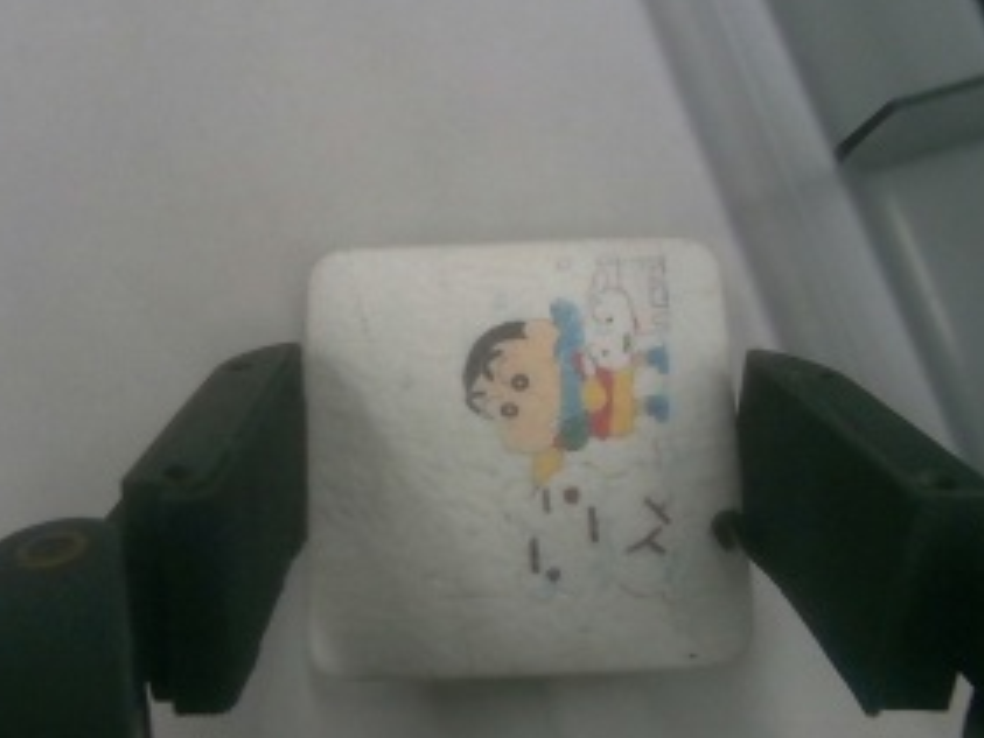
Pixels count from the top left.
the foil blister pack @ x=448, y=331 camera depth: Not found.
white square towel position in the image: x=516, y=452
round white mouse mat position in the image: Round white mouse mat not found.
